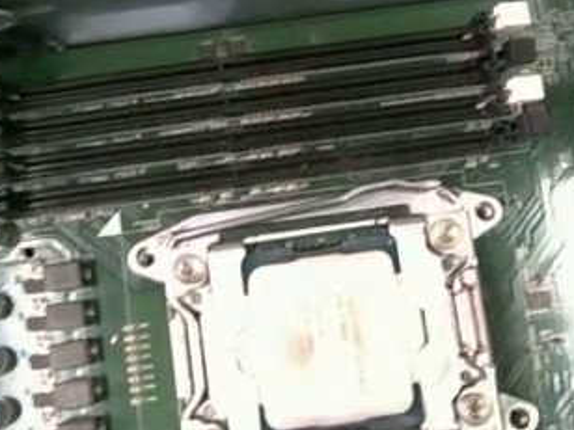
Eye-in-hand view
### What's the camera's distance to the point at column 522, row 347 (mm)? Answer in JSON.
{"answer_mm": 202}

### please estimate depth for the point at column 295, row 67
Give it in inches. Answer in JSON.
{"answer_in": 8.3}

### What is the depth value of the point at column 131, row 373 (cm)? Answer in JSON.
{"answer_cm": 20.4}

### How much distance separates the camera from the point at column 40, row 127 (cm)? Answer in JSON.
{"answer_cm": 21.0}

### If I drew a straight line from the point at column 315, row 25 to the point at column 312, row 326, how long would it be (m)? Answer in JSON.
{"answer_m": 0.086}

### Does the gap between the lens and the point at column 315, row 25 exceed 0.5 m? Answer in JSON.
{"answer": false}

